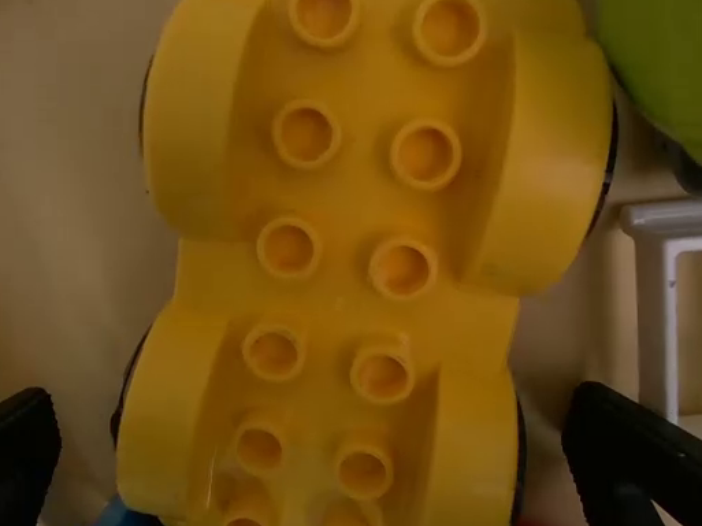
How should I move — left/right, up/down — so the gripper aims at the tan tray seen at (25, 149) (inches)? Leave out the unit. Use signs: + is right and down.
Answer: -2.2, -1.6
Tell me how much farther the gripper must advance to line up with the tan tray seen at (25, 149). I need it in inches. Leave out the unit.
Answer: 1.1
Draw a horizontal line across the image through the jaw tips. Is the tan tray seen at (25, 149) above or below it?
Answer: above
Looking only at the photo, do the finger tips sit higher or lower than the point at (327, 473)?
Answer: higher
